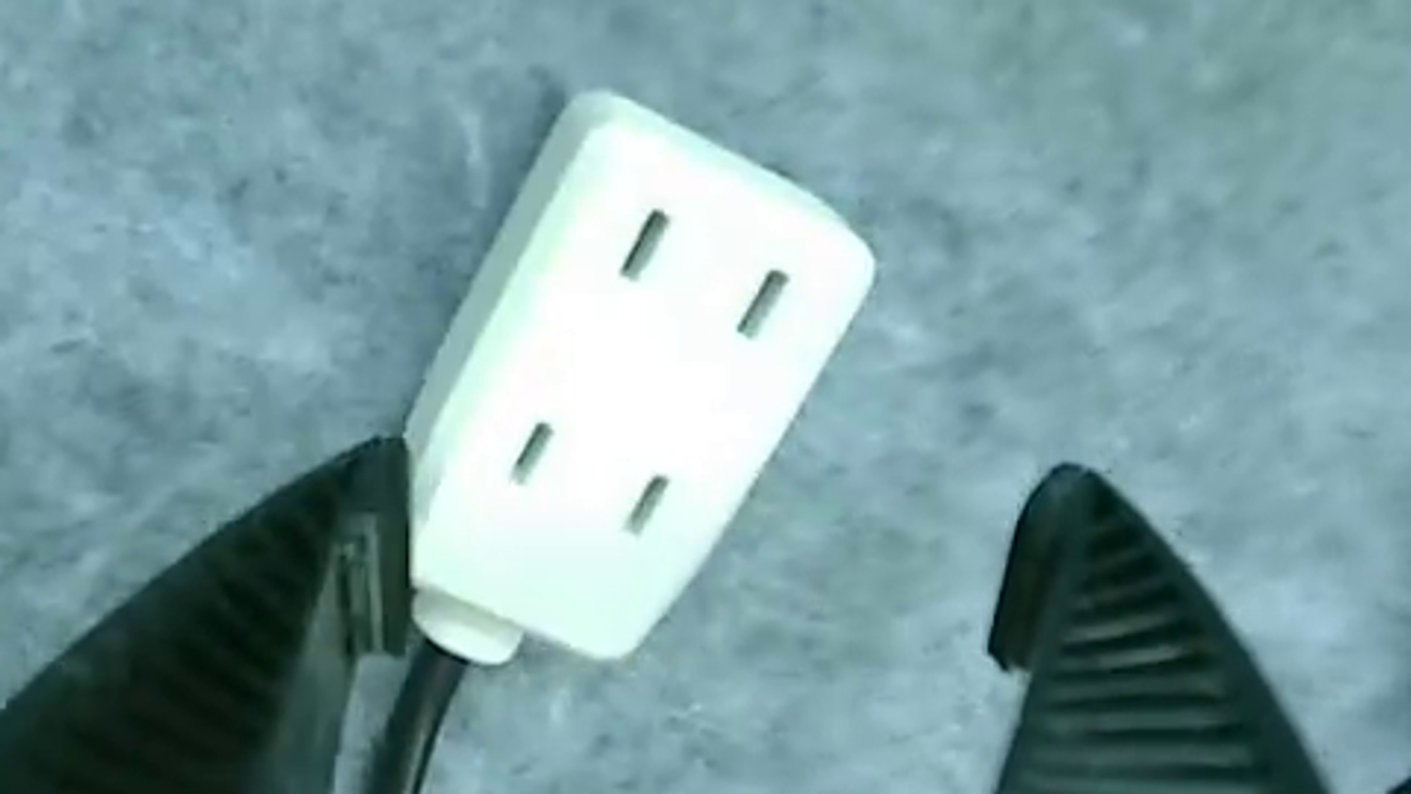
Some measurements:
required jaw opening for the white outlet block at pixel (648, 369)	3.3 centimetres
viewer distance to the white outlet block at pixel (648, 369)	11.9 centimetres
